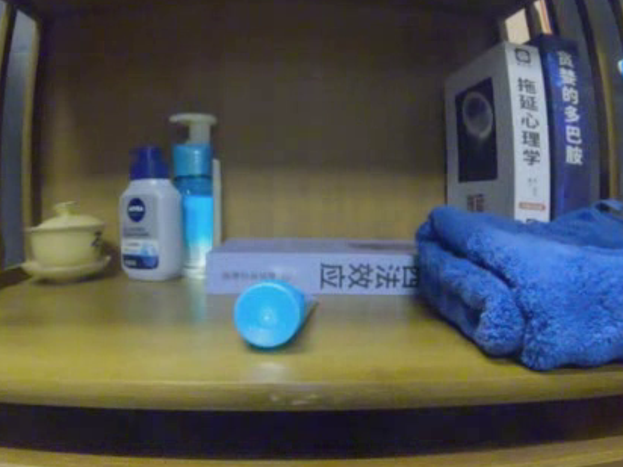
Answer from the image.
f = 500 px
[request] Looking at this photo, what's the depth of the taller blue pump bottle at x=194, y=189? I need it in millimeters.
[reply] 457mm
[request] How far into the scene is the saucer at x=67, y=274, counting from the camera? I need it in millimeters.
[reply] 424mm
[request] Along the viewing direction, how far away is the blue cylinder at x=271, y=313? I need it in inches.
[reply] 8.8in
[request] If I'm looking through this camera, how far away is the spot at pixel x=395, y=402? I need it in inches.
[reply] 7.4in
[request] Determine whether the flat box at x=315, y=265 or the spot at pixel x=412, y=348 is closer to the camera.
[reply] the spot at pixel x=412, y=348
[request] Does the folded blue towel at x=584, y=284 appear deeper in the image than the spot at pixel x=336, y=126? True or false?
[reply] false
